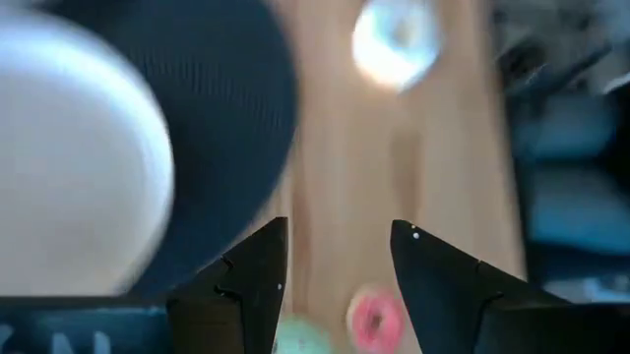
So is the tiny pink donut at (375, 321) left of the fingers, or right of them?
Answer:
Right, as far as I can tell.
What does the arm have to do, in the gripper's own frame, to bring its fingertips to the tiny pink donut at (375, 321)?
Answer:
It's 3.4 cm to the right, 13.1 cm down and 9.7 cm forward.
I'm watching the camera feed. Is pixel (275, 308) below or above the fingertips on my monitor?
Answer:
In the image, pixel (275, 308) is below the fingertips.
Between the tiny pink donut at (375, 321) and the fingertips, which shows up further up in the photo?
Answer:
The fingertips are further up in the photo.
